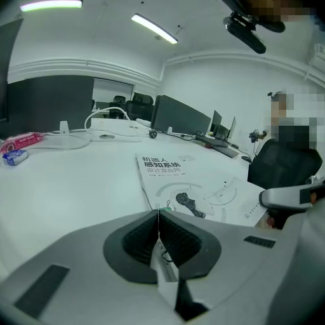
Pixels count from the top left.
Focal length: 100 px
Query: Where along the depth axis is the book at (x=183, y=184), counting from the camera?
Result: 0.196 meters
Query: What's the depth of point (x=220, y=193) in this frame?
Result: 0.195 meters
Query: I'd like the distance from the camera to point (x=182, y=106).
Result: 0.676 meters
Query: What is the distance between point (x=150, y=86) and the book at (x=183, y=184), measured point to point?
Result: 4.032 meters
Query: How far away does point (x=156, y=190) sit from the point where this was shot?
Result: 0.161 meters
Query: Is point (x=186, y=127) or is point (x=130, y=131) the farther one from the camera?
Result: point (x=186, y=127)
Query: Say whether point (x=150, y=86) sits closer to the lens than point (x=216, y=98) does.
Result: no
